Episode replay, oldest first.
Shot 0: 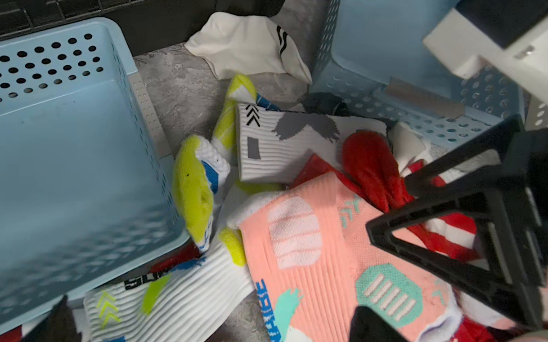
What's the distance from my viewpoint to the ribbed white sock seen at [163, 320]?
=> 22.8 cm.
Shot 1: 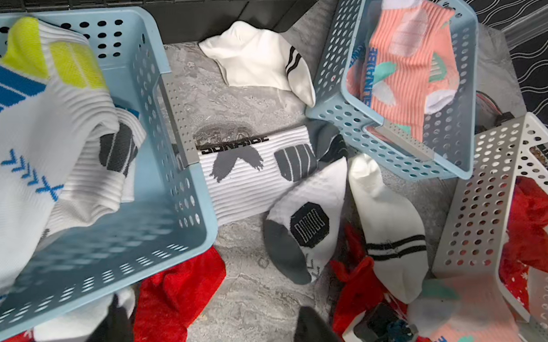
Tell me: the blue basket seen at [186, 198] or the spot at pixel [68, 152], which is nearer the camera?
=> The spot at pixel [68, 152].
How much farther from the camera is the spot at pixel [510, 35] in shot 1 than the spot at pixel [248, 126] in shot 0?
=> 50.8 cm.
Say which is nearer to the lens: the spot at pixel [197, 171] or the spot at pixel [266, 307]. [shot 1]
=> The spot at pixel [197, 171].
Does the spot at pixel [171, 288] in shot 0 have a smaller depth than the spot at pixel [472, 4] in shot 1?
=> Yes.
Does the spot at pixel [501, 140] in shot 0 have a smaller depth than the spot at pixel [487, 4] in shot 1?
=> Yes.
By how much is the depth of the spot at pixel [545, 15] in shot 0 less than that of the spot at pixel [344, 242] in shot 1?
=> 25.9 cm.
